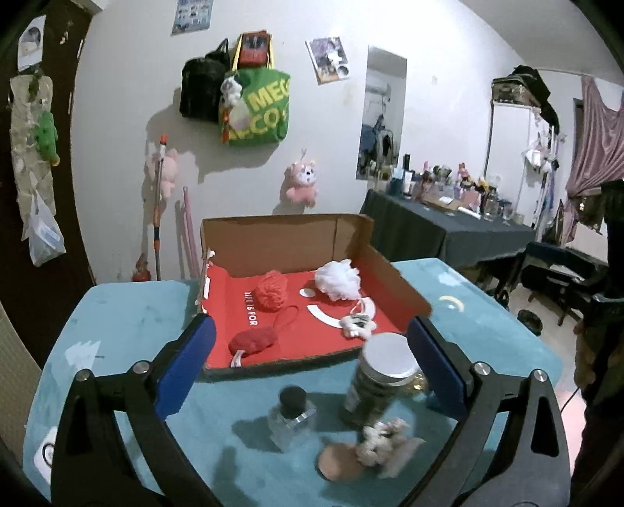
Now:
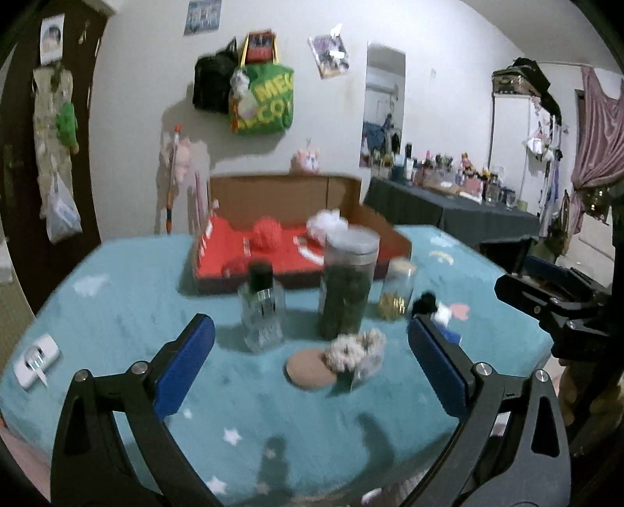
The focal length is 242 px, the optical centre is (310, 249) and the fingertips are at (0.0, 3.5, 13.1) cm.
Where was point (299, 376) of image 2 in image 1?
[331, 472]
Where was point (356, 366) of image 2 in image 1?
[386, 461]
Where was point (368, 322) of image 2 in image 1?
[392, 408]
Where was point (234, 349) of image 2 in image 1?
[262, 449]
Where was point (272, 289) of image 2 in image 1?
[306, 412]
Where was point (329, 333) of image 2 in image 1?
[355, 424]
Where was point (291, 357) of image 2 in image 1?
[321, 453]
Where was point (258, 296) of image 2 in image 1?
[293, 421]
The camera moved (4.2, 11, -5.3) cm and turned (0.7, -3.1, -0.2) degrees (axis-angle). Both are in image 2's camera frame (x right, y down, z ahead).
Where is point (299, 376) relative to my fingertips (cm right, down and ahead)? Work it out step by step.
Match in image 1: (331, 472)
Lens distortion: too large to triangulate
Estimated depth ≈ 21.7 cm
Right of the camera ≈ -1.0 cm
Down from the camera ≈ 12.6 cm
Offset = (right, down, depth) - fingertips = (-1.0, 12.6, 21.7) - (0.0, 3.5, 13.1) = (-1.0, 9.1, 8.6) cm
If I closed now, would that point be between the fingertips? no
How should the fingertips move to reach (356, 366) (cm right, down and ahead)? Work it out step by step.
Match in image 1: (386, 461)
Lens distortion: too large to triangulate
Estimated depth ≈ 19.9 cm
Right of the camera ≈ 4.3 cm
Down from the camera ≈ 10.7 cm
Offset = (right, down, depth) - fingertips = (4.3, 10.7, 19.9) - (0.0, 3.5, 13.1) = (4.3, 7.2, 6.8) cm
If I closed now, would that point be between the fingertips? no
